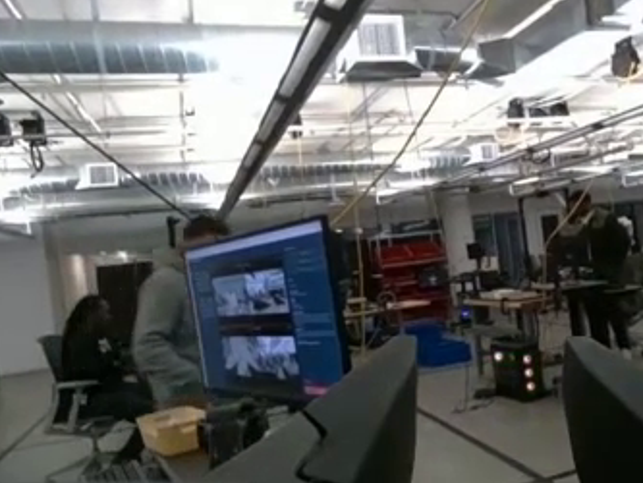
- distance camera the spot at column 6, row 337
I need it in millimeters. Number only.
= 6050
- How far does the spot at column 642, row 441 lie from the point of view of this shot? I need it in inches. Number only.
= 2.7
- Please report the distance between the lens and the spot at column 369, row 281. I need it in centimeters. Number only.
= 604.9
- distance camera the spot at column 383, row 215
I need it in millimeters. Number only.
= 5990
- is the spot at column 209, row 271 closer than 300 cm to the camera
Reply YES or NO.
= YES
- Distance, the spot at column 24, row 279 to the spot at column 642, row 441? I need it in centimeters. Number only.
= 654.3
